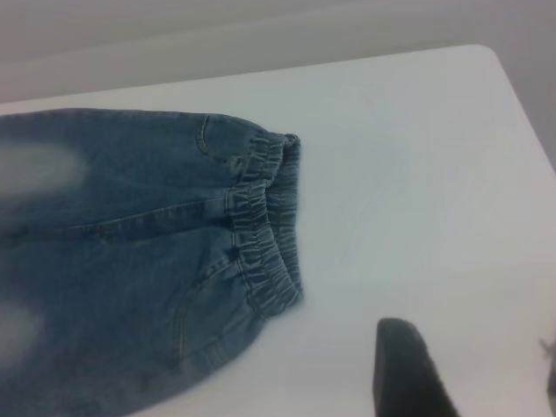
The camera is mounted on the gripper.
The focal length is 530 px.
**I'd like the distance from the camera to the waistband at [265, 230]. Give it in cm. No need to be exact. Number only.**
54

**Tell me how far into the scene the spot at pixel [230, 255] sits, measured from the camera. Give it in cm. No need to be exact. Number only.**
53

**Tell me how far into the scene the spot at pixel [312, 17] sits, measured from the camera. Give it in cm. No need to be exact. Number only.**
72

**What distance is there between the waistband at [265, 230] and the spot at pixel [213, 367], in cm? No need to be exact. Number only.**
15

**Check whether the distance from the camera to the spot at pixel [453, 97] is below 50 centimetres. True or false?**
False.

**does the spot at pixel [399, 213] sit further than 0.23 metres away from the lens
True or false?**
True.

